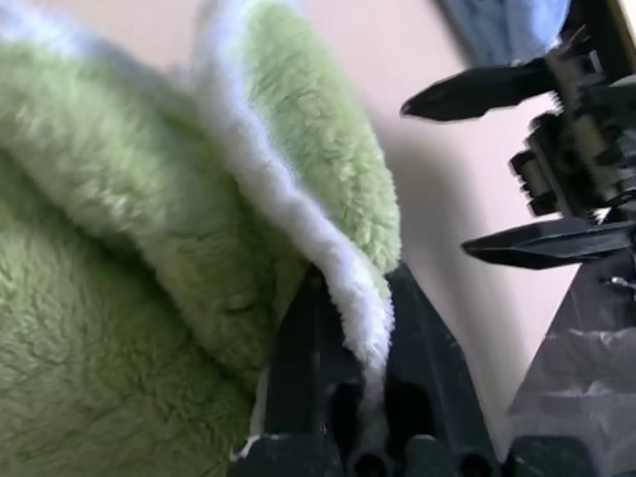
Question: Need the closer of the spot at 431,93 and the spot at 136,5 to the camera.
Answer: the spot at 136,5

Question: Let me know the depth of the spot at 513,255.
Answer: 21.8 cm

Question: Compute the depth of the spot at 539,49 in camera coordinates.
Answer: 37.7 cm

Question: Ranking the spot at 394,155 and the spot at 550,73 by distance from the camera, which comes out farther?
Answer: the spot at 394,155

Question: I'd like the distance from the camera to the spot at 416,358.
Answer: 8.3 cm

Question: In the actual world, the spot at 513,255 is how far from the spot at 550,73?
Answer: 9.8 cm

